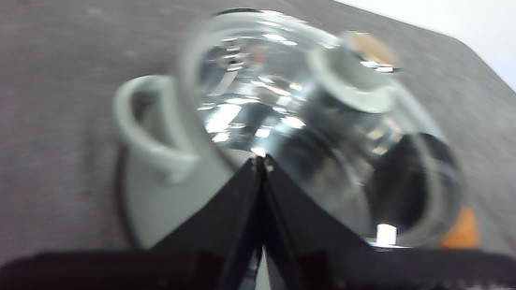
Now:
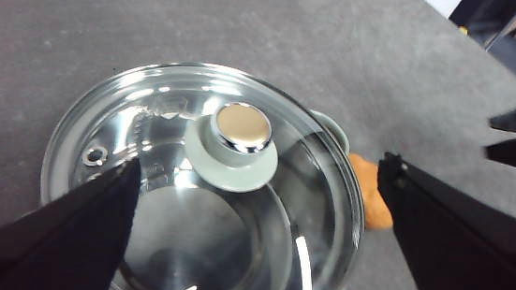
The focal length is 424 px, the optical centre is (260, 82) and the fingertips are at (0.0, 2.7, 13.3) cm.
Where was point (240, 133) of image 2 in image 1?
[371, 56]
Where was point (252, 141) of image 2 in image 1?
[380, 64]
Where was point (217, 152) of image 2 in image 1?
[347, 68]
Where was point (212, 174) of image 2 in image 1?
[336, 87]
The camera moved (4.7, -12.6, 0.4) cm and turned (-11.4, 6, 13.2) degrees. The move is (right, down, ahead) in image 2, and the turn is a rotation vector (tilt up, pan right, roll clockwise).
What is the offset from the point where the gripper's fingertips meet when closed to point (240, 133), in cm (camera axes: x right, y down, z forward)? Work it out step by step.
In image 1: (371, 56)
Lens distortion: small
With the camera's turn undone = (371, 56) rotated by (11.4, -6, -13.2) degrees = (309, -49)
Parallax in y = -49 - 133 = -182 px
Pixels from centre = -49 - 82 = -131 px
Depth = (focal length * move down - pixels from centre * move ahead) / parallax = (424 * (-12.6) - (-131) * 0.4) / (-182) = (-5342.4 - (-52.4)) / (-182) = -5290 / (-182) = 29.1 cm
Right of the camera = (x - centre x) * depth / focal length = (240 - 260) * 29.1 / 424 = -1.4 cm
Down from the camera = (y - centre y) * depth / focal length = (133 - 82) * 29.1 / 424 = 3.5 cm
Offset = (right, down, depth) - fingertips = (-1.4, 3.5, 29.1) - (0.0, 2.7, 13.3) = (-1.4, 0.8, 15.8) cm
Would closing now pinch that exact spot? no
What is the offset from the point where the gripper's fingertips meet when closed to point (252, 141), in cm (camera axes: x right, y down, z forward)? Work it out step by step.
In image 1: (380, 64)
Lens distortion: small
With the camera's turn undone = (380, 64) rotated by (11.4, -6, -13.2) degrees = (320, -43)
Parallax in y = -43 - 141 = -184 px
Pixels from centre = -43 - 82 = -125 px
Depth = (focal length * move down - pixels from centre * move ahead) / parallax = (424 * (-12.6) - (-125) * 0.4) / (-184) = (-5342.4 - (-50)) / (-184) = -5292.4 / (-184) = 28.8 cm
Right of the camera = (x - centre x) * depth / focal length = (252 - 260) * 28.8 / 424 = -0.5 cm
Down from the camera = (y - centre y) * depth / focal length = (141 - 82) * 28.8 / 424 = 4.0 cm
Offset = (right, down, depth) - fingertips = (-0.5, 4.0, 28.8) - (0.0, 2.7, 13.3) = (-0.5, 1.3, 15.5) cm
Would closing now pinch that exact spot? no
